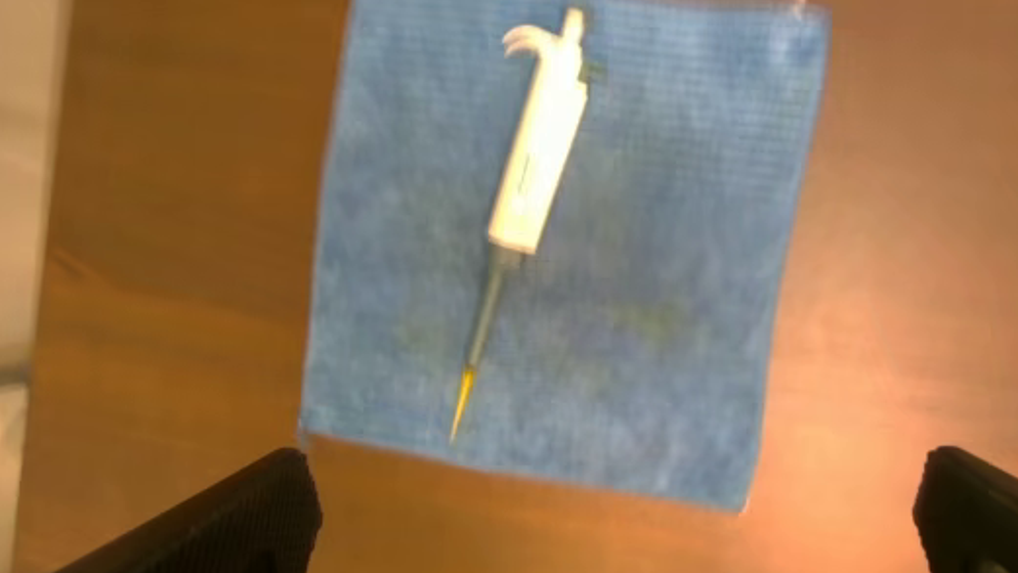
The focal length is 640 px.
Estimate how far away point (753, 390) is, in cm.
38.5
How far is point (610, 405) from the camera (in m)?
0.39
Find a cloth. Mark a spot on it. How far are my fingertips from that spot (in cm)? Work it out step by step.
Where the fingertips would meet: pixel (601, 491), depth ≈ 9.6 cm
Cloth: pixel (620, 390), depth ≈ 39.1 cm
Ahead = object depth − fingertip depth = 39.1 − 9.6 = 29.5 cm
Right of the fingertips ≈ 1.2 cm
Down from the fingertips ≈ 4.7 cm
Straight-line distance = √(ahead² + right² + down²) = √(29.5² + 1.2² + 4.7²) = 29.9 cm
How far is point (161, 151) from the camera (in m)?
0.41
